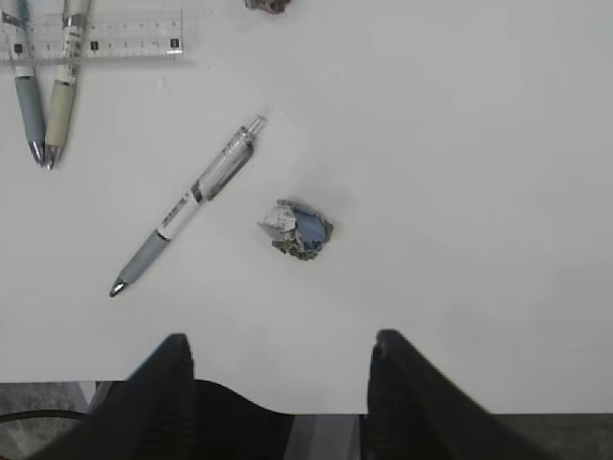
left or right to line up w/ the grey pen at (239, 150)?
left
